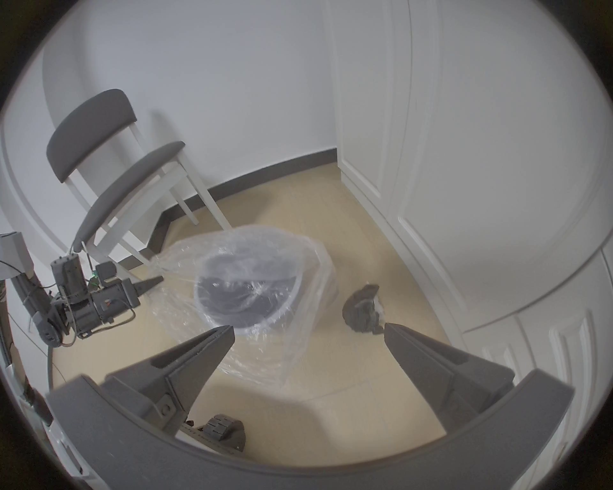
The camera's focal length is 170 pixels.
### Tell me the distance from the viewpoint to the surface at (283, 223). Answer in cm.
70.0 centimetres

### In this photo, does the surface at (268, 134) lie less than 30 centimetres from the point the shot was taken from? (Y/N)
N

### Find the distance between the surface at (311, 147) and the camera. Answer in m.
0.833 metres

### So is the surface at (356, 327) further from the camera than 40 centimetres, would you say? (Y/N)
N

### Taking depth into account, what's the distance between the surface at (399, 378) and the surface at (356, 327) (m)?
0.218 metres

